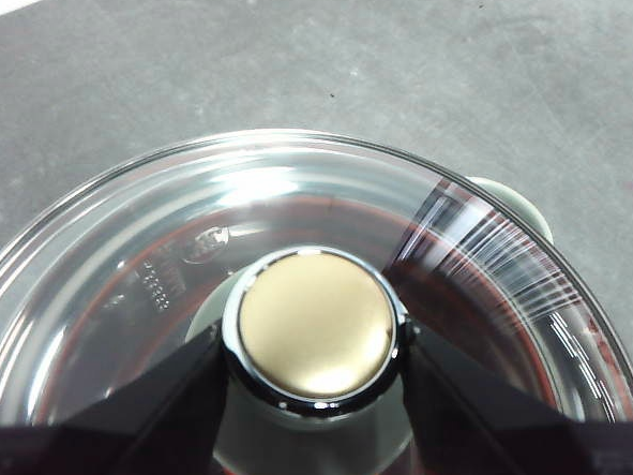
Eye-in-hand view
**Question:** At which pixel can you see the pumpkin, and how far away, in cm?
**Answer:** I don't see the pumpkin anywhere in the frame.

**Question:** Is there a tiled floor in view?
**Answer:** no

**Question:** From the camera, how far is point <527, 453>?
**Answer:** Estimated at 7.3 cm.

